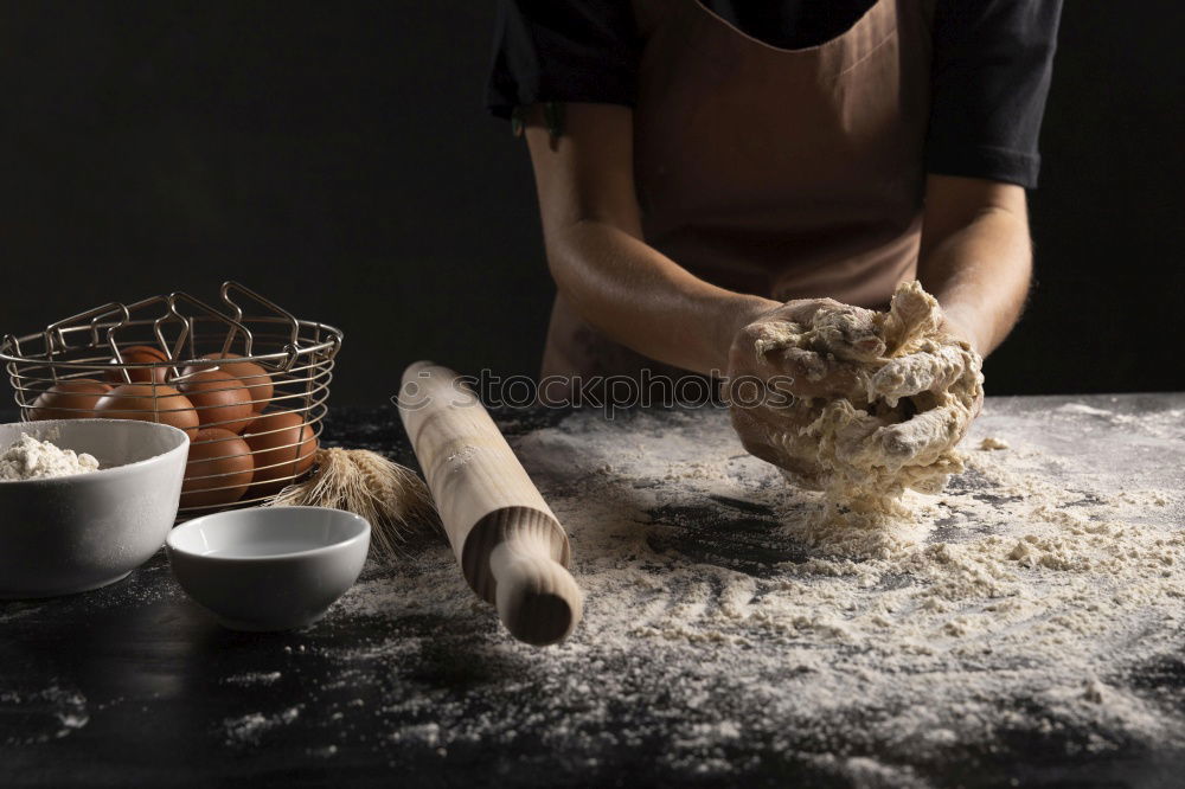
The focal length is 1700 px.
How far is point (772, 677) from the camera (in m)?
0.83
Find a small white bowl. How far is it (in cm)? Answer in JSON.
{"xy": [268, 564], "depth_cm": 84.7}
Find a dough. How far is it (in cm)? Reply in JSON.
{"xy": [878, 402], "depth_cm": 100.1}
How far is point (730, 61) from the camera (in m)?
1.33
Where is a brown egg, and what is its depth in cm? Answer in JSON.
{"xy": [149, 405], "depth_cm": 102.9}
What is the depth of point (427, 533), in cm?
102.8
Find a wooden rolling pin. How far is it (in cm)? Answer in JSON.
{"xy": [489, 508], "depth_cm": 89.5}
